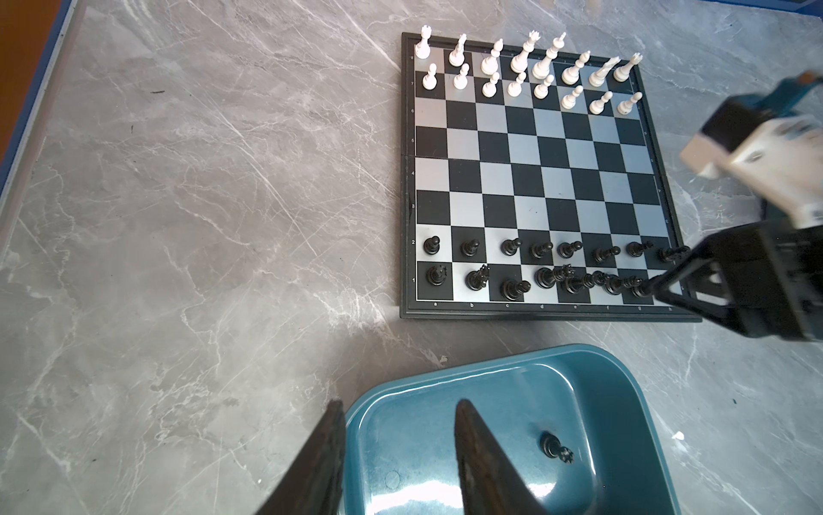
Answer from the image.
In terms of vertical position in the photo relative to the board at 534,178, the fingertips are further down.
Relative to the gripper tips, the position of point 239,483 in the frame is lower.
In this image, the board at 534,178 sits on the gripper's right.
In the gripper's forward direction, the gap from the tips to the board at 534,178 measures 25.6 centimeters.
